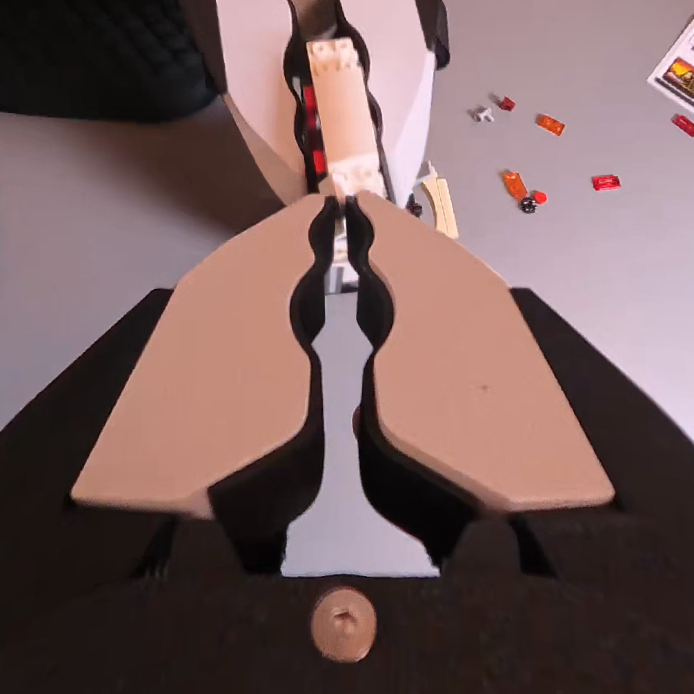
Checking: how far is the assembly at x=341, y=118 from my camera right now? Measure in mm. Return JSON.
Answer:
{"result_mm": 168}
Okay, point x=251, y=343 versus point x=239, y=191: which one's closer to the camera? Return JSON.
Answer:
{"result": "point x=251, y=343"}
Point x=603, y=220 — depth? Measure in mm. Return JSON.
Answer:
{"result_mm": 360}
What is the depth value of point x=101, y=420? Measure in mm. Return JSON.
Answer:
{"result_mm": 76}
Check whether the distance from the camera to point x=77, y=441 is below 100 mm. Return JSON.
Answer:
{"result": true}
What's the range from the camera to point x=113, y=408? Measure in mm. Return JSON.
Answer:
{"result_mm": 77}
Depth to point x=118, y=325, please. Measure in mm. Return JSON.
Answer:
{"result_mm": 89}
